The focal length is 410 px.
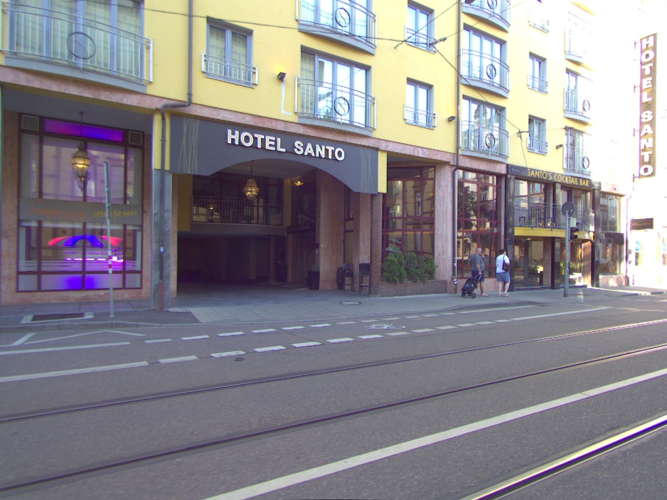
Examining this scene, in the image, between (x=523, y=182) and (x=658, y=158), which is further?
(x=658, y=158)

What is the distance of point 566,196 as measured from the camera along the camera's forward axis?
2063cm

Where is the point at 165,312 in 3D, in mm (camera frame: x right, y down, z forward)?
(-4389, 1575, 10775)

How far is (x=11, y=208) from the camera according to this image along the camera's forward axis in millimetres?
11387

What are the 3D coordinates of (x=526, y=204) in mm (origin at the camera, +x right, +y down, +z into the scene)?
(8912, -2007, 18827)

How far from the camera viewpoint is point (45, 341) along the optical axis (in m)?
8.35

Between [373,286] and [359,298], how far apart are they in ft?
2.06

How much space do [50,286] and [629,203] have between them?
27857 millimetres

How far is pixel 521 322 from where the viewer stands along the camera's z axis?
10152mm

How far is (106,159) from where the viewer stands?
41.7 feet

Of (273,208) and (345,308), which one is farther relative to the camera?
(273,208)

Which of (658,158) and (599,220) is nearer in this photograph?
(599,220)

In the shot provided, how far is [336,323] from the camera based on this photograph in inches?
399

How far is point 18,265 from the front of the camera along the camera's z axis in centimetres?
1162

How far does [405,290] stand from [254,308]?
574 cm

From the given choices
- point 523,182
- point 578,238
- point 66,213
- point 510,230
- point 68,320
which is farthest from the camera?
point 578,238

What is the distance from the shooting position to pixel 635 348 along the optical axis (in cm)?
715

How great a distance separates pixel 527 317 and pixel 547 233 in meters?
9.13

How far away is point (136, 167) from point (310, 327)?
7.81 meters

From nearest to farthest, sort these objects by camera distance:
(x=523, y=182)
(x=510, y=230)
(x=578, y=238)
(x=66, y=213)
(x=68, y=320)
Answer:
(x=68, y=320)
(x=66, y=213)
(x=510, y=230)
(x=523, y=182)
(x=578, y=238)

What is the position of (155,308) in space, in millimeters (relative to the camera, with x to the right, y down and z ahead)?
(-4587, 1454, 10656)

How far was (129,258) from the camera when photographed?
15.5 m

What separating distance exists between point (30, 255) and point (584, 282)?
81.0ft
